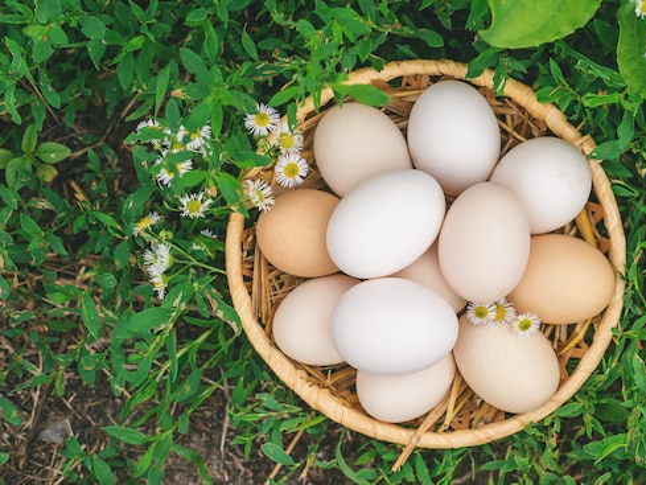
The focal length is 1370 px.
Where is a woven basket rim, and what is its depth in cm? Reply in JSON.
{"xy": [423, 432], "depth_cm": 66.2}
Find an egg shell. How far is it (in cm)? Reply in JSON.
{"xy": [393, 327], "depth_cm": 61.7}
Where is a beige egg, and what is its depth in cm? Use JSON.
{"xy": [484, 243], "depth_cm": 61.7}
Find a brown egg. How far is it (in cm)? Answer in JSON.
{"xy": [564, 280], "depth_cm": 64.3}
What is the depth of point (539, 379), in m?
0.648
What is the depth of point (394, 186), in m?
0.620
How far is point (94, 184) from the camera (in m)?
0.698
